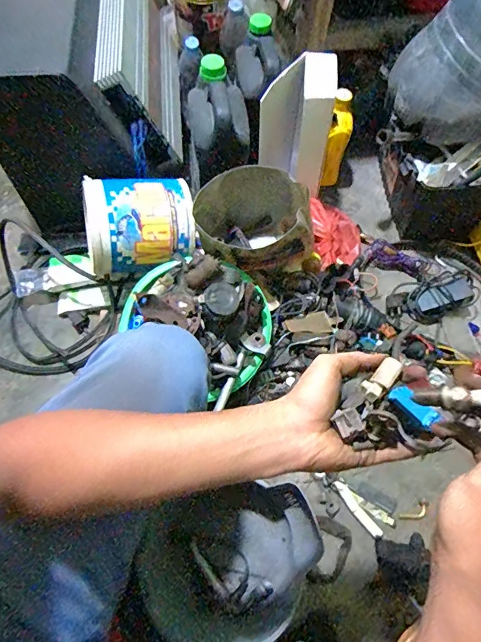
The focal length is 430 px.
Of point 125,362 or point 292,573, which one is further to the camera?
point 292,573

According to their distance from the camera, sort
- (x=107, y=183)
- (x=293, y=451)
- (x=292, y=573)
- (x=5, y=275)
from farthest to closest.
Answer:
(x=5, y=275) > (x=107, y=183) > (x=292, y=573) > (x=293, y=451)

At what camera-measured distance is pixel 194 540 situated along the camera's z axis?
0.656m

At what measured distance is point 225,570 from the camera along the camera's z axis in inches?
26.02

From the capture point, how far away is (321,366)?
0.376m

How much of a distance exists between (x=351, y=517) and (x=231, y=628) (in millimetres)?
266

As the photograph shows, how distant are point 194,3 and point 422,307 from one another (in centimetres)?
83.9

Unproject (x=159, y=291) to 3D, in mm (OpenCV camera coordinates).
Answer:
(-146, -53, 765)

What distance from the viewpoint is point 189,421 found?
36.4 centimetres

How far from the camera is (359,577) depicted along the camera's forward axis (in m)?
0.709

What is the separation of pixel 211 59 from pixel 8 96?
1.210 ft

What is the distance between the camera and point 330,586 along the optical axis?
71.2 centimetres

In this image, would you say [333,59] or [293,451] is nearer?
[293,451]

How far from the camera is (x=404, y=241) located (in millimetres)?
1020

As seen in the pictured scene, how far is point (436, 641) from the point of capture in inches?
10.13

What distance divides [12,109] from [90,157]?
0.159m

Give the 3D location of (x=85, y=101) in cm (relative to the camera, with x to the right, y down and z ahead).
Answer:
(-28.1, -39.8, 77.1)

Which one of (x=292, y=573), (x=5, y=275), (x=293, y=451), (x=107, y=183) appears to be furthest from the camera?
(x=5, y=275)

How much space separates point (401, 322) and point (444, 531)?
0.717 metres

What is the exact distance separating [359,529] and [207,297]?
0.483m

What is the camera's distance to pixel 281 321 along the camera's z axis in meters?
0.862

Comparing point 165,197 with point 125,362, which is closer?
point 125,362

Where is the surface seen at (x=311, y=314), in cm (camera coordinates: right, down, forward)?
(14.6, -1.4, 87.8)
